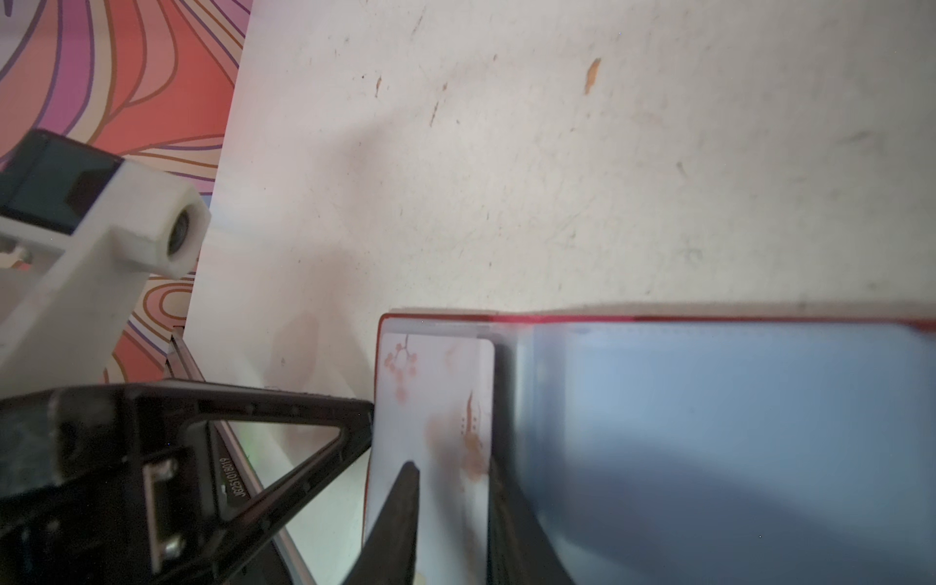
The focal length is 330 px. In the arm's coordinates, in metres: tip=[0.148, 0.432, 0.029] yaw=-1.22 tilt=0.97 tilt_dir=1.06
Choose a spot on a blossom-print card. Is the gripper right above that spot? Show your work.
Blossom-print card: pixel (430, 386)
Where the gripper would land: (460, 473)
Error right in the picture ~ -0.012 m
Error up in the picture ~ 0.023 m
Picture right, in the arm's axes = (cos(yaw), sin(yaw)) = (cos(-1.22), sin(-1.22)) = (0.344, -0.939)
Picture up, in the arm's axes = (-sin(yaw), cos(yaw)) = (0.939, 0.344)
Move = error right * picture right + error up * picture up = -0.012 * (0.344, -0.939) + 0.023 * (0.939, 0.344) = (0.017, 0.019) m
New position = tip + move = (0.148, 0.432) + (0.017, 0.019) = (0.165, 0.451) m
Distance to move = sqrt(0.017**2 + 0.019**2) = 0.025 m
Lined up (within 0.02 m)? 0.025 >= 0.02, so no
